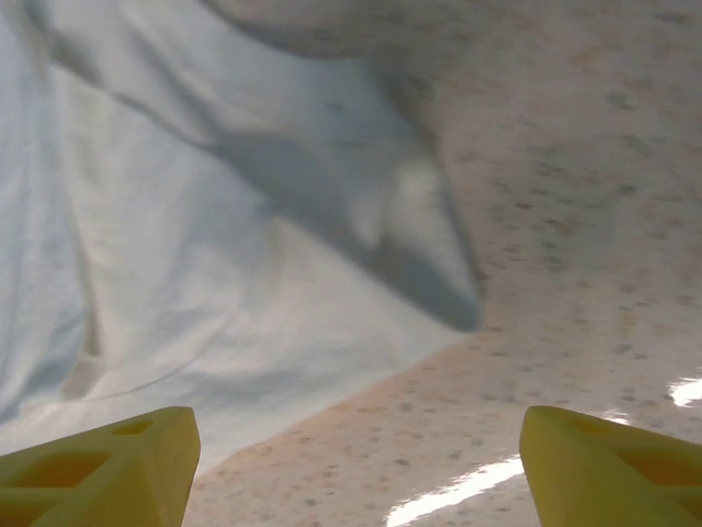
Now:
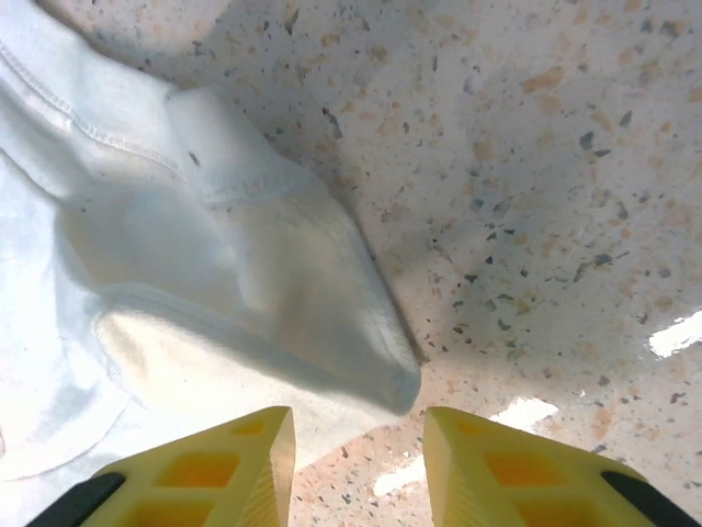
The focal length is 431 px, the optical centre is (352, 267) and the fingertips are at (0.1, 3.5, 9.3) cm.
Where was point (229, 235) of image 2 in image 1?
[354, 169]
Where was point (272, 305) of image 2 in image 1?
[373, 230]
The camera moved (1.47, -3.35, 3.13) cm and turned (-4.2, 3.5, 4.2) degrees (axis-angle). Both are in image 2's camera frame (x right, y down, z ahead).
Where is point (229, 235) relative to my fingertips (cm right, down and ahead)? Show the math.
Match in image 1: (354, 169)
Lens distortion: small
Without the rotation = (354, 169) rotated by (4.2, -3.5, -4.2) degrees = (319, 136)
Shift in y = 136 - 235 = -99 px
Pixels from centre = 136 - 267 = -131 px
Depth = (focal length * move down - pixels from centre * move ahead) / shift = (431 * (-3.35) - (-131) * 3.13) / (-99) = (-1443.85 - (-410.03)) / (-99) = -1033.82 / (-99) = 10.4 cm
Right of the camera = (x - centre x) * depth / focal length = (229 - 352) * 10.4 / 431 = -3.0 cm
Down from the camera = (y - centre y) * depth / focal length = (235 - 267) * 10.4 / 431 = -0.8 cm
Offset = (right, down, depth) - fingertips = (-3.0, -0.8, 10.4) - (0.1, 3.5, 9.3) = (-3.1, -4.3, 1.1) cm
Is that point where the fingertips would close? no
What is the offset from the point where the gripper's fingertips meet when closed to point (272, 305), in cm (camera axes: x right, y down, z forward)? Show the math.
Match in image 1: (373, 230)
Lens distortion: small
Without the rotation = (373, 230) rotated by (4.2, -3.5, -4.2) degrees = (343, 197)
Shift in y = 197 - 305 = -108 px
Pixels from centre = 197 - 267 = -70 px
Depth = (focal length * move down - pixels from centre * move ahead) / shift = (431 * (-3.35) - (-70) * 3.13) / (-108) = (-1443.85 - (-219.1)) / (-108) = -1224.75 / (-108) = 11.3 cm
Right of the camera = (x - centre x) * depth / focal length = (272 - 352) * 11.3 / 431 = -2.1 cm
Down from the camera = (y - centre y) * depth / focal length = (305 - 267) * 11.3 / 431 = 1.0 cm
Offset = (right, down, depth) - fingertips = (-2.1, 1.0, 11.3) - (0.1, 3.5, 9.3) = (-2.2, -2.5, 2.0) cm
Is that point where the fingertips would close? no
